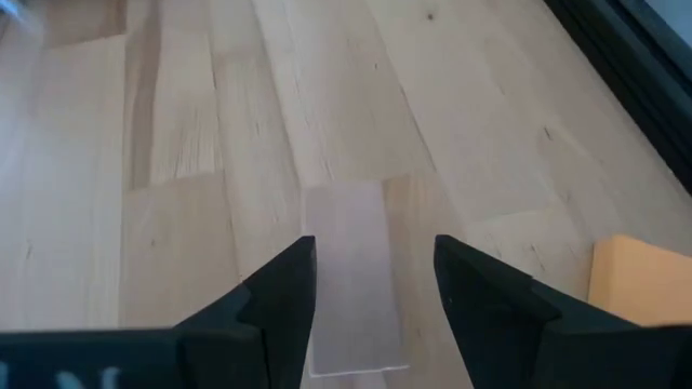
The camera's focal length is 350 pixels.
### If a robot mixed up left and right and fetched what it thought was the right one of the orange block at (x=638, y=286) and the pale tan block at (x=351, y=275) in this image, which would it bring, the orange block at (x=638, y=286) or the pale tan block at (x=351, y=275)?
The pale tan block

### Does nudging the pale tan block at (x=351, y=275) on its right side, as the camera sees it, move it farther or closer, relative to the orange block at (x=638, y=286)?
Farther

